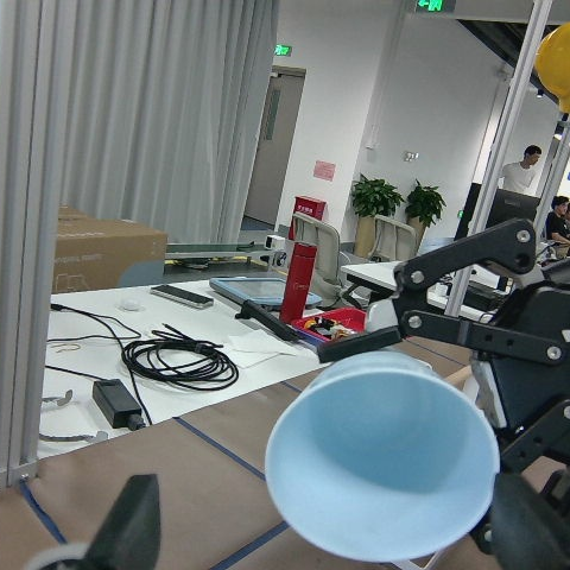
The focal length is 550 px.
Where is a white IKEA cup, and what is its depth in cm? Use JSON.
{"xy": [382, 457], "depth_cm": 22.4}
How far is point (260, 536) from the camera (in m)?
0.58
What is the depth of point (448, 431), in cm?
20.5
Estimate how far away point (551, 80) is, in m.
1.66
